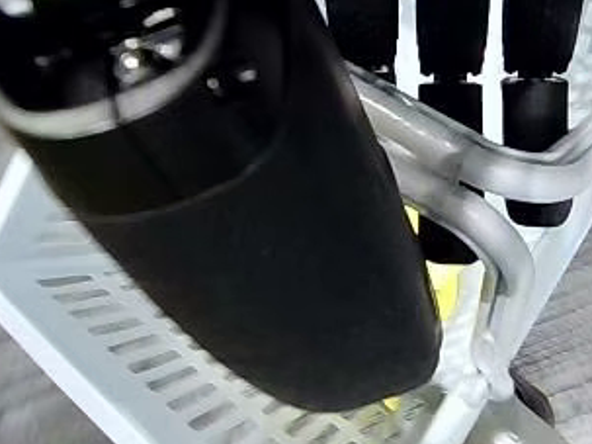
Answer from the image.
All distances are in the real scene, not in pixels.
distance from pixel (549,45) to pixel (546,96) is roughly 0.011 metres
The camera sees pixel (75,431) at a depth of 0.733 metres.
Of pixel (204,441) and pixel (270,300), the more remote from the camera is pixel (204,441).
Of the two, pixel (133,278) and pixel (546,96), the farther is pixel (546,96).
The distance between the lens and pixel (335,311) is 0.077 metres.
The actual distance between pixel (204,441) and pixel (75,431) is close to 0.478 metres.
